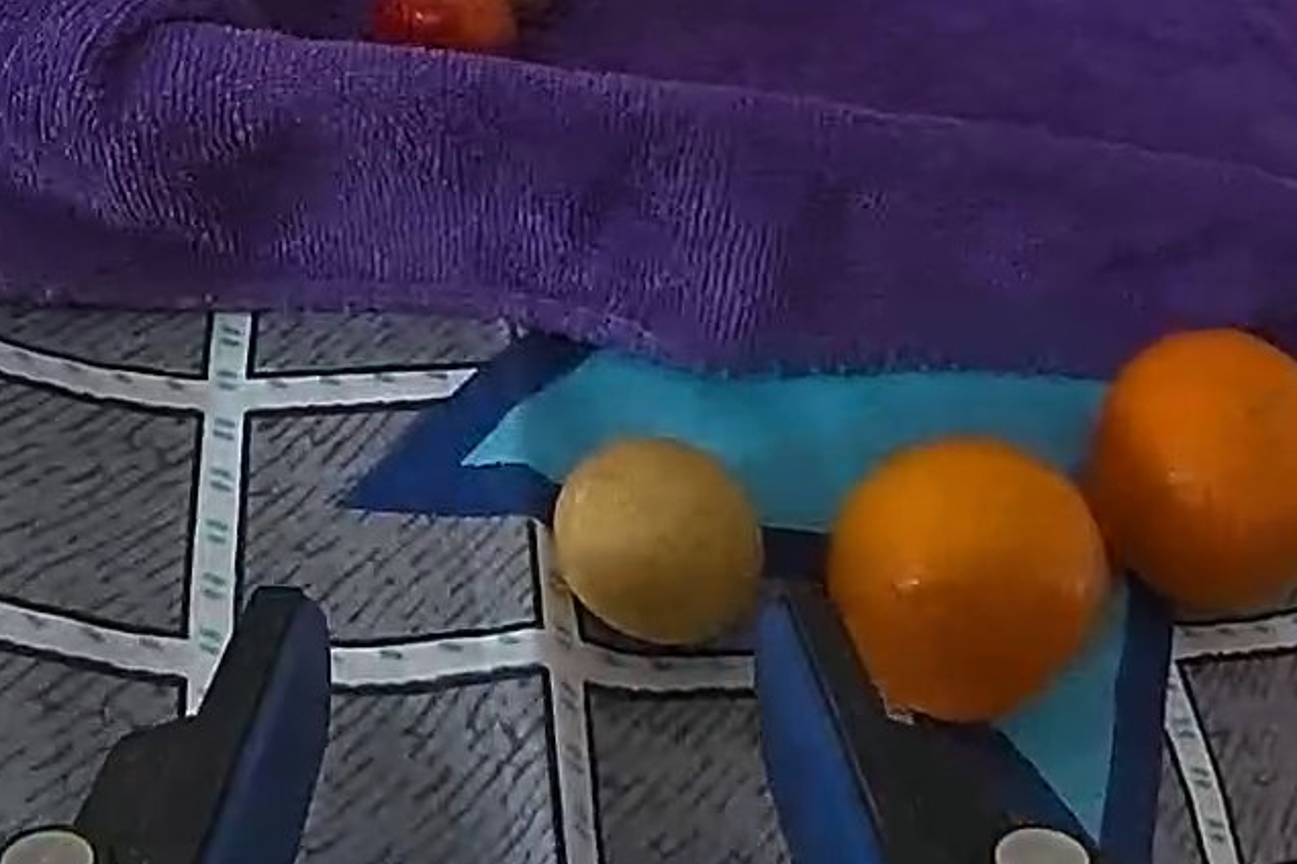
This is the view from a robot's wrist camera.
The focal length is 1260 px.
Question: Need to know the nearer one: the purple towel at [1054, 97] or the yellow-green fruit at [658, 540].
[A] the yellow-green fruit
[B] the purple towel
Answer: A

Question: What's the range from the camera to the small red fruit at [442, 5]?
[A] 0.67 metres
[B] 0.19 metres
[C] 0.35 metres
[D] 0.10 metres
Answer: B

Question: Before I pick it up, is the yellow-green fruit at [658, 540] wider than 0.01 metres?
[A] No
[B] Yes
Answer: B

